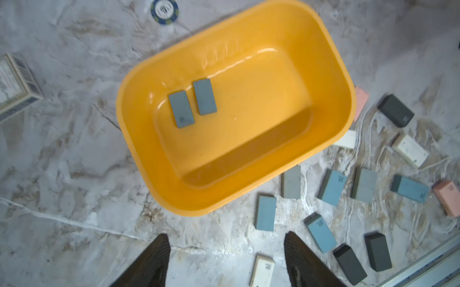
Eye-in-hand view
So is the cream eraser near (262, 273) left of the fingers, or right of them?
right

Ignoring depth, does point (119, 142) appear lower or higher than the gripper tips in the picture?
Higher.

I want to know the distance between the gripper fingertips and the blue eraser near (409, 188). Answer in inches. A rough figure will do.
12

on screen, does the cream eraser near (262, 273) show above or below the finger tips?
Below.

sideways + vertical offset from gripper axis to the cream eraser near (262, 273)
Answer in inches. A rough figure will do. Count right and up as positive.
[2, -6]

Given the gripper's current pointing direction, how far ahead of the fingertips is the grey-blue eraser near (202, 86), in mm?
172

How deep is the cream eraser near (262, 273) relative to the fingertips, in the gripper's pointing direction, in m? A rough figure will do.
0.06

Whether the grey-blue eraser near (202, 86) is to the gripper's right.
No.

